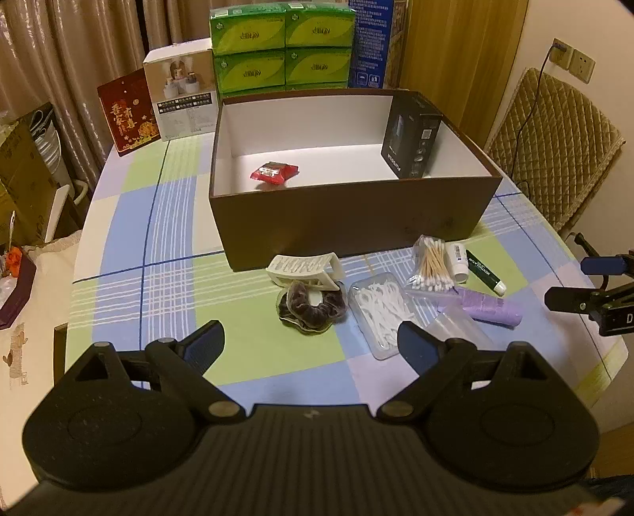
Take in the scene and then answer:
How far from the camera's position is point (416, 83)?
0.733 meters

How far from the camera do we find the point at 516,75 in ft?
2.419

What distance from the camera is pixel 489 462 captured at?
1.58 inches

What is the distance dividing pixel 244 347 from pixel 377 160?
1.243ft

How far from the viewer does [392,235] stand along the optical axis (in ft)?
1.188

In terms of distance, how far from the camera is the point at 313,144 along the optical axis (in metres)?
0.504

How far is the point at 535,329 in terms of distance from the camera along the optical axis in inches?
12.22

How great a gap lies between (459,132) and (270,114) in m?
0.297

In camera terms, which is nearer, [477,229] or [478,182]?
[478,182]

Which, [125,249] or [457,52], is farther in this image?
[457,52]

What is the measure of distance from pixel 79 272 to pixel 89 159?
1.199 m

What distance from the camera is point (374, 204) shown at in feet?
1.012

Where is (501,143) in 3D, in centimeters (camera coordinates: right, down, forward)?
(68.3, -41.1, 87.2)

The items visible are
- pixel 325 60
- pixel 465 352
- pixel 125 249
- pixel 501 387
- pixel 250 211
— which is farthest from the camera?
pixel 325 60

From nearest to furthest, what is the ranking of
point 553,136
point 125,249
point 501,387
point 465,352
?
1. point 501,387
2. point 465,352
3. point 125,249
4. point 553,136

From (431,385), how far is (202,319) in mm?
294

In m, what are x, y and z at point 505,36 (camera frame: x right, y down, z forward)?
(0.641, -0.736, 0.628)

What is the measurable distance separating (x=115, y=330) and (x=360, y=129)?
495mm

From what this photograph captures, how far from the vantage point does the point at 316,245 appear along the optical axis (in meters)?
0.352

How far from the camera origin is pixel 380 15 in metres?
0.419

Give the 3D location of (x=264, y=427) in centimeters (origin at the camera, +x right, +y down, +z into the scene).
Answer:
(-1.1, 3.7, 5.6)

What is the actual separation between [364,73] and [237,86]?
0.264 m

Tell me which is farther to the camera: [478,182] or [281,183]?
[281,183]
